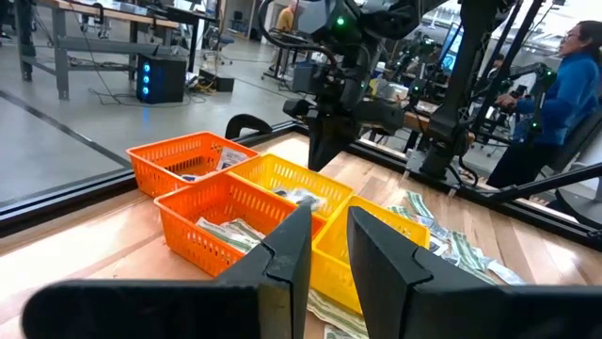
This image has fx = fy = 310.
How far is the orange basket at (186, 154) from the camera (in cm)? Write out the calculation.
Actual span: about 15.5 cm
Edge pixels: (135, 175), (233, 142)
Span in pixels = sqrt((233 - 135)^2 + (175 - 142)^2) = 103 px
Depth = focal length * actual span / span in pixels = 310 * 15.5 / 103 = 46.7 cm
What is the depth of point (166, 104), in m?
2.921
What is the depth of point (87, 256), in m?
0.290
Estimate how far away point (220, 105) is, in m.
3.235
